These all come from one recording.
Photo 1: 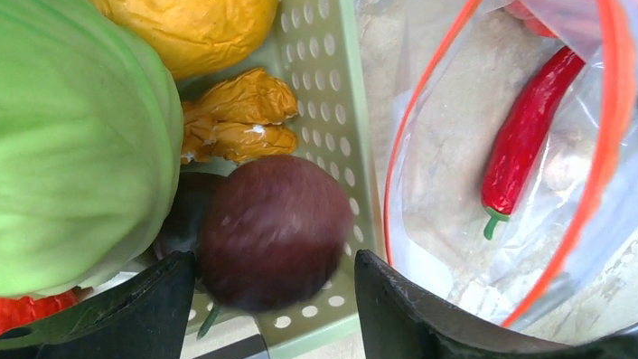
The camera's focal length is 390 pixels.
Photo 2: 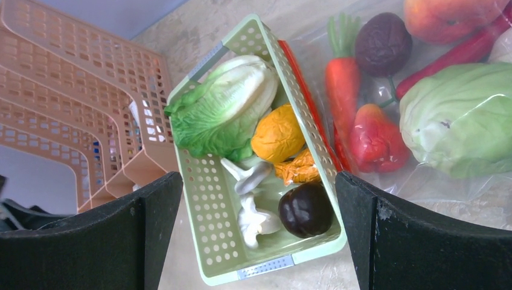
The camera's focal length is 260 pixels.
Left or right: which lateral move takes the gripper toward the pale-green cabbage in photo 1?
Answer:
left
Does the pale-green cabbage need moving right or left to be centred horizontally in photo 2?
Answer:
left
